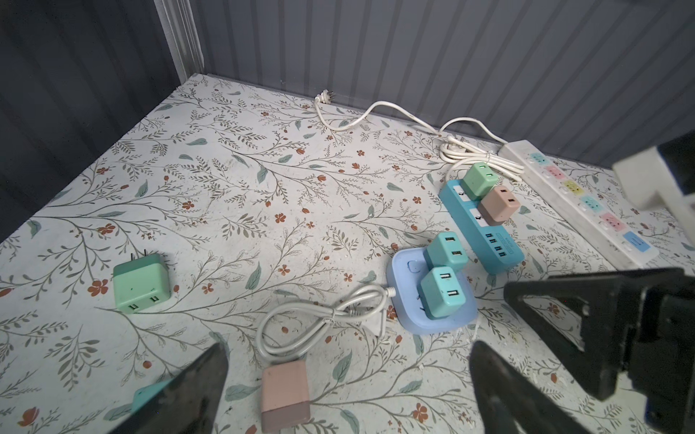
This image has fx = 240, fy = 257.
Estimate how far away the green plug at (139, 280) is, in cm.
24.0
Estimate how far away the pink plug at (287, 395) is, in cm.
20.9
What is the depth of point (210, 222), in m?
0.335
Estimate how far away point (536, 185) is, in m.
0.502
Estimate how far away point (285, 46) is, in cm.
53.8
